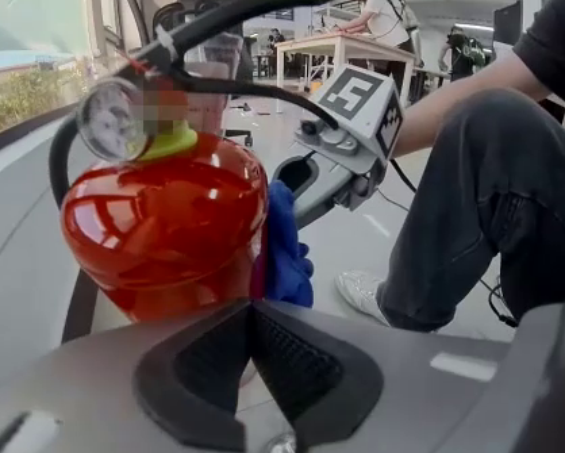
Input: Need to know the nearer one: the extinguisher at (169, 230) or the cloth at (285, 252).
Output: extinguisher
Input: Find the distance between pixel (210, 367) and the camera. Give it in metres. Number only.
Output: 0.071
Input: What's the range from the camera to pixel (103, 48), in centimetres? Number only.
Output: 89.2
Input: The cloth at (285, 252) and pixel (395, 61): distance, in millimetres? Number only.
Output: 2443
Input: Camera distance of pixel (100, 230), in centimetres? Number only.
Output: 6.7
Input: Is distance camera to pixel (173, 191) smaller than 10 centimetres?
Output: Yep.
